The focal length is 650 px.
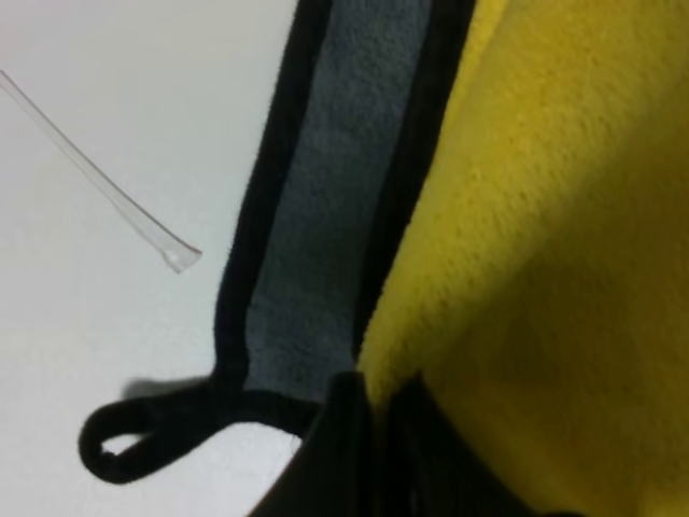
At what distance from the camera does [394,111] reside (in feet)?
0.539

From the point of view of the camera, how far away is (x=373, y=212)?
16.8 centimetres

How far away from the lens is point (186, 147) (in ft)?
0.587

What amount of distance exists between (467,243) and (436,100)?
0.050 m

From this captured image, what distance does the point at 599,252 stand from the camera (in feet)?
0.448

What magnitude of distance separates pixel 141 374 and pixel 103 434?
0.061ft

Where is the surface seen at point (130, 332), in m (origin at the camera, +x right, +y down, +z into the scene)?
(-0.060, 0.022, 0.187)

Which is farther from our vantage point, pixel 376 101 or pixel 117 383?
pixel 117 383

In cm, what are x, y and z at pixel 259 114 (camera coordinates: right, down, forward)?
(-2.2, -3.7, 17.4)

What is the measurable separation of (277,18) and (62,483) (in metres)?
0.147

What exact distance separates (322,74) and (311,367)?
0.077 m

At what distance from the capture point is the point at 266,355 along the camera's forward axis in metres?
0.177

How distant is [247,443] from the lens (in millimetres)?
183

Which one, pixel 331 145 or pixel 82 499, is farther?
pixel 82 499

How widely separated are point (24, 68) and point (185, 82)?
48mm

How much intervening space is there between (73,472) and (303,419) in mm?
73

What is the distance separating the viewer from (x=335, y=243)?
17.0cm

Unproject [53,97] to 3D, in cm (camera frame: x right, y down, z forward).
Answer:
(-8.1, -4.4, 18.5)

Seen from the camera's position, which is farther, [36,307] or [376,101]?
[36,307]

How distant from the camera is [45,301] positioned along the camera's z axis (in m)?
0.191

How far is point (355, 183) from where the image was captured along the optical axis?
0.551 feet
